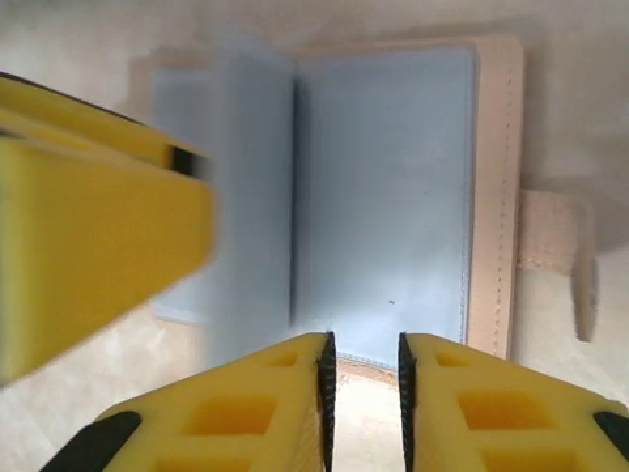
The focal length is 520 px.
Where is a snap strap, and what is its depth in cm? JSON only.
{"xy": [561, 250], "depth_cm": 13.9}
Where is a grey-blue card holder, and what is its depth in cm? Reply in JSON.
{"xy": [385, 191], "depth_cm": 15.9}
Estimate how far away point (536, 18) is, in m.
0.142
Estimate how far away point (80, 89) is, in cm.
23.9
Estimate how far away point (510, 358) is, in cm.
14.6
